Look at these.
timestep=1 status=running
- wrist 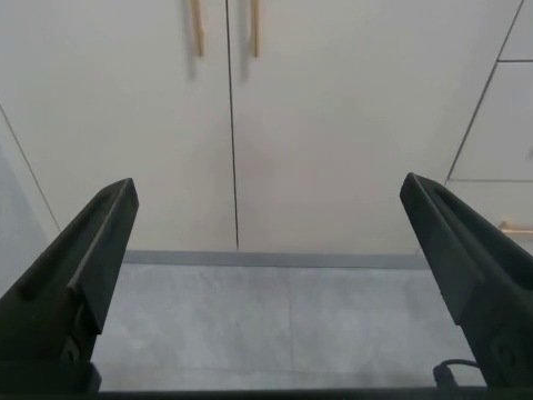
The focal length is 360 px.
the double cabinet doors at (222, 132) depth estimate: 60.5 centimeters.
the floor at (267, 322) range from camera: 77.6 centimeters.
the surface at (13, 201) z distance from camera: 63.8 centimeters.
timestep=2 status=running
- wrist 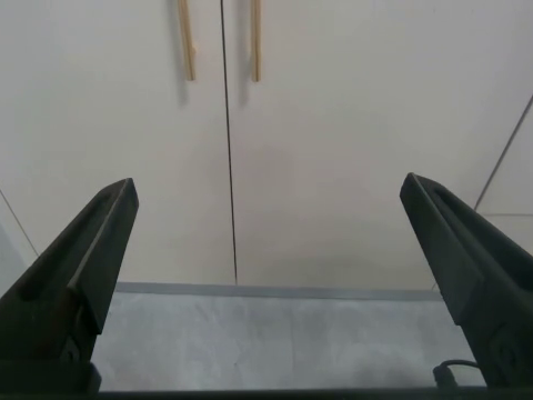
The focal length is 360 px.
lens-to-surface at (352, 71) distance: 45.4 centimeters.
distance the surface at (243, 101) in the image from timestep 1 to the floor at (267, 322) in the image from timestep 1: 46.5 centimeters.
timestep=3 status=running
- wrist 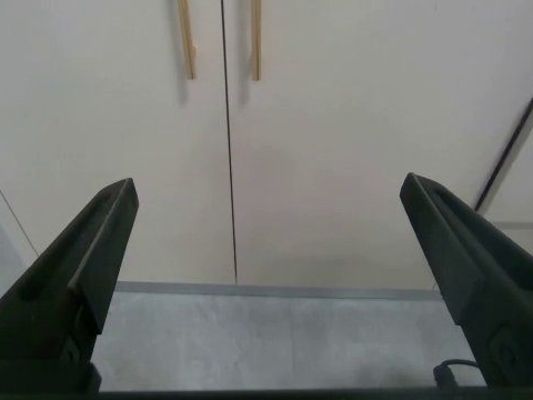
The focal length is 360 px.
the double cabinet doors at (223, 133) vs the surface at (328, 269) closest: The double cabinet doors at (223, 133).
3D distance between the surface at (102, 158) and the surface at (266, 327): 47.0 centimeters.
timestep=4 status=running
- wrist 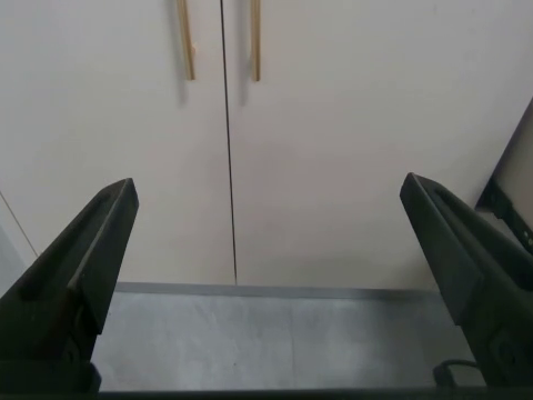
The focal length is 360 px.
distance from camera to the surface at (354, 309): 80.2 centimeters.
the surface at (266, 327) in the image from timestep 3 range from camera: 75.7 centimeters.
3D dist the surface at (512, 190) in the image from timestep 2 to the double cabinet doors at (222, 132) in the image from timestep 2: 45.9 centimeters.
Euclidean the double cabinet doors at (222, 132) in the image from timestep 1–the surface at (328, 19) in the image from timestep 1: 23.1 centimeters.
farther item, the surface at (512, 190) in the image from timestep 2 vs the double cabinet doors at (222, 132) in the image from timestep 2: The surface at (512, 190) in the image from timestep 2.
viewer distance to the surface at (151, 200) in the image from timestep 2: 56.5 centimeters.
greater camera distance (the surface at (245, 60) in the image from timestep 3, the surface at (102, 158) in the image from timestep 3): The surface at (102, 158) in the image from timestep 3.
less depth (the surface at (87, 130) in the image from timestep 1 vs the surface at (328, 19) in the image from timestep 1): The surface at (328, 19) in the image from timestep 1.
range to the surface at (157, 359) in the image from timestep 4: 69.1 centimeters.
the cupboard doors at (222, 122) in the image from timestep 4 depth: 48.6 centimeters.
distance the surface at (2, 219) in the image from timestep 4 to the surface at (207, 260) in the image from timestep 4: 34.7 centimeters.
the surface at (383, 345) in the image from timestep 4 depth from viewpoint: 74.3 centimeters.
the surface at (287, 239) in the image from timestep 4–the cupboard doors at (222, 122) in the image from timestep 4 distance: 24.7 centimeters.
